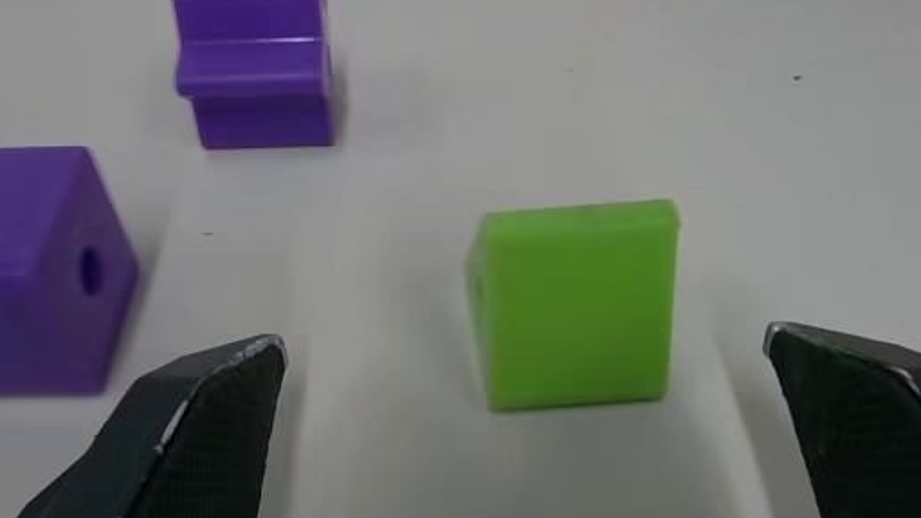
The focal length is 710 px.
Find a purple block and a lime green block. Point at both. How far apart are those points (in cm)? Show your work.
Purple block: at (8, 255), depth ~ 9.5 cm
Lime green block: at (572, 286), depth ~ 9.9 cm
Offset in the image plane ~ 7.7 cm
Depth offset = 9.9 - 9.5 = 0.4 cm
Straight-line distance = sqrt(offset in the image plane**2 + depth offset**2) = sqrt(7.7**2 + 0.4**2) = 7.7 cm
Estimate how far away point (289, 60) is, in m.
0.15
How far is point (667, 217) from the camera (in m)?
0.10
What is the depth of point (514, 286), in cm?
9.8
